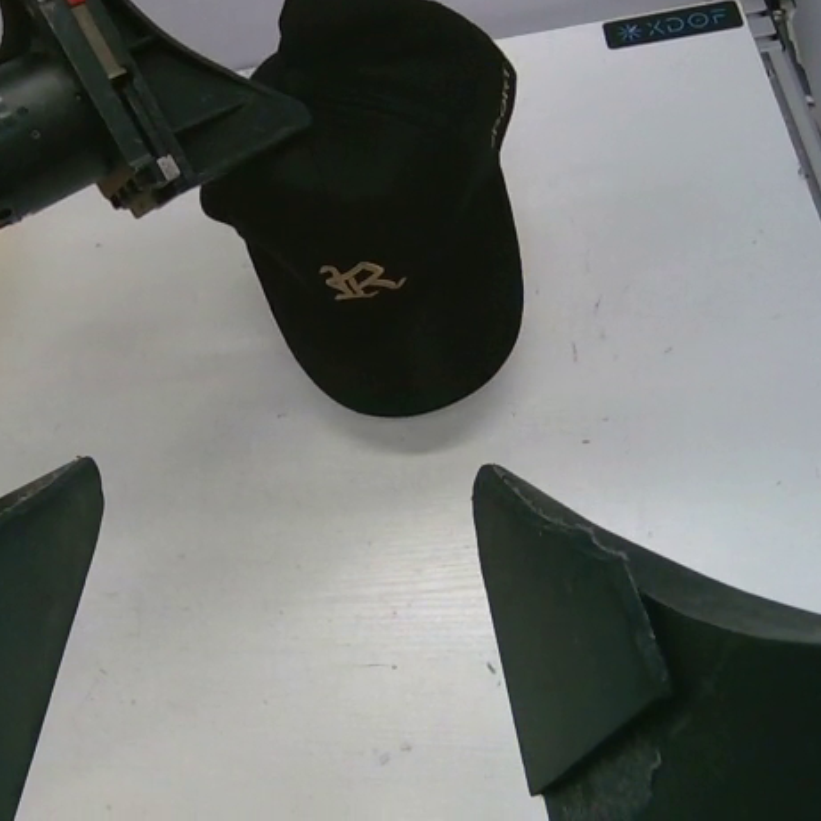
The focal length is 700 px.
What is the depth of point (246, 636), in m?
0.49
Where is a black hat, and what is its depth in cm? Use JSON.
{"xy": [374, 223], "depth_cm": 35.5}
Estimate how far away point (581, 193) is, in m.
0.56
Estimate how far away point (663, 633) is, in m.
0.07
